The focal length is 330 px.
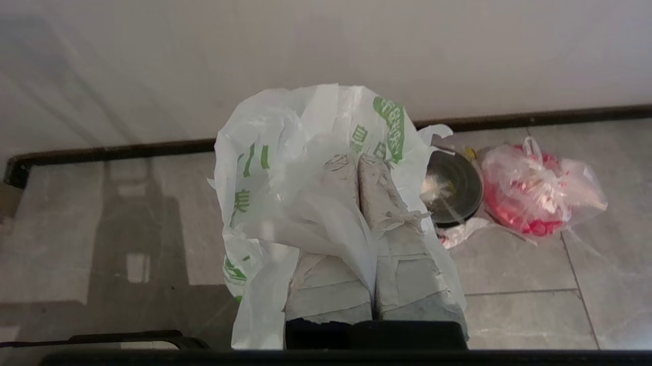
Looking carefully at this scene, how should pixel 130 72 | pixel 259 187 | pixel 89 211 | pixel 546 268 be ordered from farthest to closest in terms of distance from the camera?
1. pixel 89 211
2. pixel 546 268
3. pixel 130 72
4. pixel 259 187

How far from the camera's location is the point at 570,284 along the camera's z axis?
62.3 cm

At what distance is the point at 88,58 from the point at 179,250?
395 mm

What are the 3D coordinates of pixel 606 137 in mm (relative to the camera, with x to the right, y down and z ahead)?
(643, -107, 740)

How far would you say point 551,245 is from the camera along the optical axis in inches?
25.73

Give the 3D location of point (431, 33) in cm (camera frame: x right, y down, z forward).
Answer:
(16.6, -23.9, 51.6)

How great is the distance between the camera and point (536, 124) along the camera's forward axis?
766 mm

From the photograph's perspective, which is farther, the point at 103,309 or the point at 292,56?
the point at 103,309

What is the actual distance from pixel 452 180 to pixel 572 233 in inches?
10.88

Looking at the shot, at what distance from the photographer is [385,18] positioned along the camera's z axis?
0.48 meters

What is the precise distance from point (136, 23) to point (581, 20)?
0.68m

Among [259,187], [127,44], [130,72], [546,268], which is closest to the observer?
[259,187]

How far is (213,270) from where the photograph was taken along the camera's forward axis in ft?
2.23

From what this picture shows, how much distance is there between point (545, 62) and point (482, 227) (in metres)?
0.34

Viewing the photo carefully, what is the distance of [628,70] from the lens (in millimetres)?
629

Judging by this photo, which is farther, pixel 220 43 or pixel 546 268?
pixel 546 268

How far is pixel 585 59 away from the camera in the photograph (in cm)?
59.0

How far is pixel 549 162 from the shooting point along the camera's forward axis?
2.083 ft

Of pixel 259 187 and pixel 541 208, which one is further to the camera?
pixel 541 208

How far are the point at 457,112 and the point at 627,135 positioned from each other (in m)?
0.40

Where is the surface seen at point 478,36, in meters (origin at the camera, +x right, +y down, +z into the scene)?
(0.247, -0.239, 0.526)

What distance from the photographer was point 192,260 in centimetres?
69.1

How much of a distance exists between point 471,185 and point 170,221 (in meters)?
0.65
